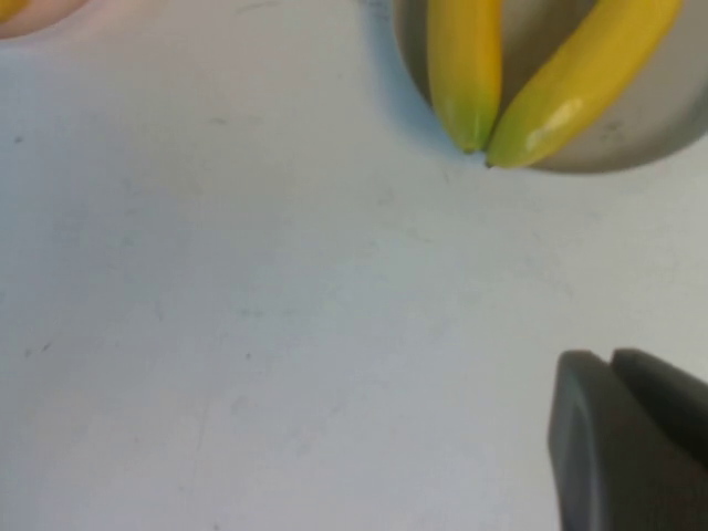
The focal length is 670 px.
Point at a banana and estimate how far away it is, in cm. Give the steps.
Location: (595, 63)
Edges: (553, 56), (610, 104)
Size in pixels = √((610 - 553)² + (104 - 56)²) = 75 px
Real size ≈ 3.5 cm
Distance = focal length × real size / size in pixels = 670 × 3.5 / 75 = 31.3 cm
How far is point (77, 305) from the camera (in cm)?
38.1
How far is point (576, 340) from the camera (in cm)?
35.2
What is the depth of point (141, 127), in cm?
38.8
